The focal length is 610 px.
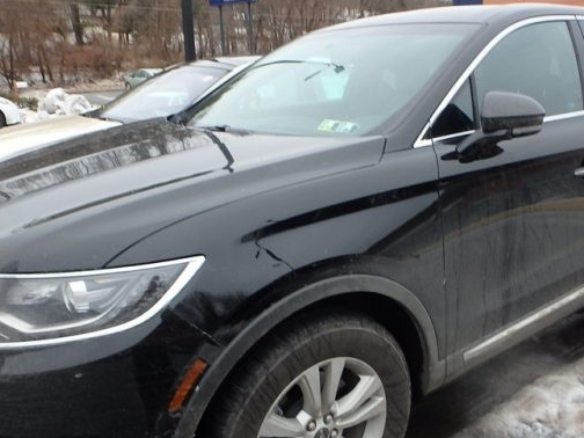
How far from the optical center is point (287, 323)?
1943mm

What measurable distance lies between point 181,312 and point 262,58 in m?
2.41

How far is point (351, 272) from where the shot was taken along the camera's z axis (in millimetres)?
2004

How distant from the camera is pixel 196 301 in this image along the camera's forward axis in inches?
68.0

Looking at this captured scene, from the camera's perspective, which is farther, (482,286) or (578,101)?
(578,101)

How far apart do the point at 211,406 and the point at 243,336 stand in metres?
0.25

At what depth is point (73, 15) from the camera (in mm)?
40615

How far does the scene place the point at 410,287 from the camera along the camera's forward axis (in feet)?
7.17

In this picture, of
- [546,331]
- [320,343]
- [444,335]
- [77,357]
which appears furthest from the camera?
[546,331]

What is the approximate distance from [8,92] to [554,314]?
28.8 metres

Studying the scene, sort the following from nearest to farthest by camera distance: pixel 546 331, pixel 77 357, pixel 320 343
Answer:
1. pixel 77 357
2. pixel 320 343
3. pixel 546 331

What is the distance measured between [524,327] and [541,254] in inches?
13.3

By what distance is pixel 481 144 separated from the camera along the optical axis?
2430 mm

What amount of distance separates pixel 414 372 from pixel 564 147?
49.7 inches

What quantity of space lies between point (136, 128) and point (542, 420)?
2.43 metres

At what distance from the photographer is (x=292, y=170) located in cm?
208

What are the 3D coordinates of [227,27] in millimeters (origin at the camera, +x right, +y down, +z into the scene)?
(-4584, -13770, 44380)

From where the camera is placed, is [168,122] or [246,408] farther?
[168,122]

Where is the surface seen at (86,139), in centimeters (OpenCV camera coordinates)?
(-98, -38, 300)

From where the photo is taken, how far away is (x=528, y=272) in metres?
2.65

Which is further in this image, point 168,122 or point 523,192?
point 168,122

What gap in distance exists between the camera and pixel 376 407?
2.18m

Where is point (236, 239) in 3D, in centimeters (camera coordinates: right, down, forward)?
(-16, 6, 182)
